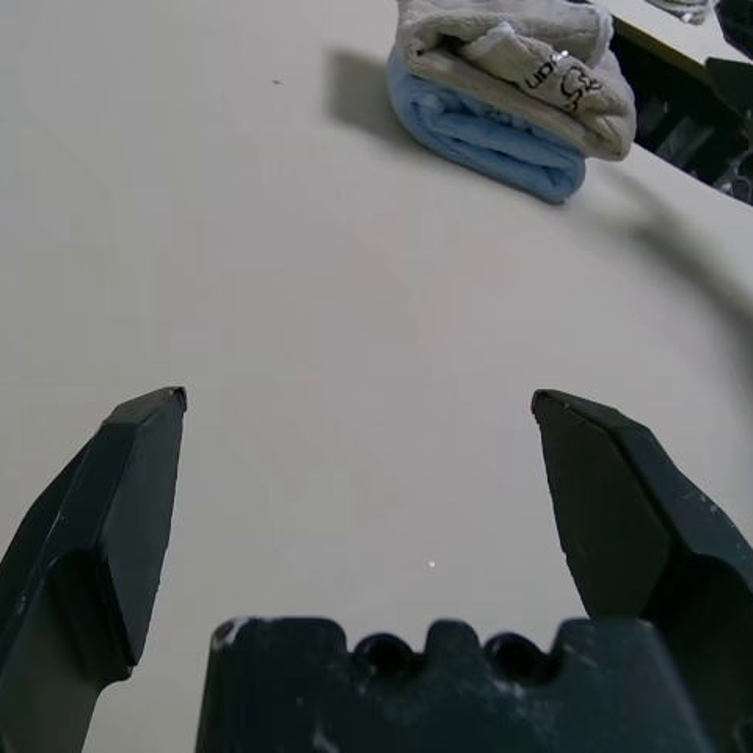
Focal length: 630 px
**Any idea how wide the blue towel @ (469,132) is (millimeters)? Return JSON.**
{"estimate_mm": 48}

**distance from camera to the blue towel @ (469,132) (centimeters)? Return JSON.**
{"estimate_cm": 43.3}

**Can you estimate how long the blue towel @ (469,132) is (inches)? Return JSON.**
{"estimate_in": 6.2}

